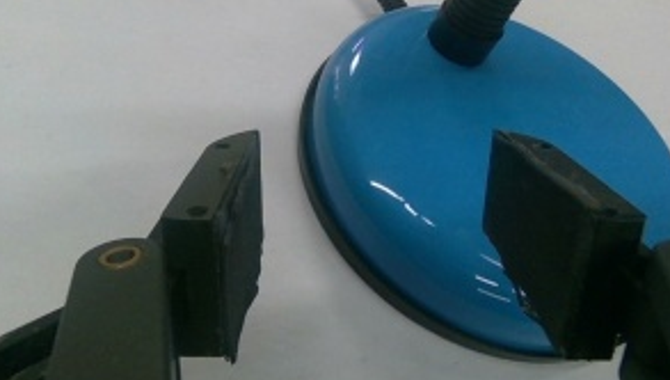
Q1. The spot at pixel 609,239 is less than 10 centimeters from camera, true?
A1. Yes

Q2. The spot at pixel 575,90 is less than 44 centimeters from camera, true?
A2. Yes

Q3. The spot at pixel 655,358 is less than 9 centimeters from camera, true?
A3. Yes

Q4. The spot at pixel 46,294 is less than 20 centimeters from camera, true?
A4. Yes

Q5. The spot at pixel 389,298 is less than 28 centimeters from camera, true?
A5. Yes

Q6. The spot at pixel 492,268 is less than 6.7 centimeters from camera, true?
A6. No

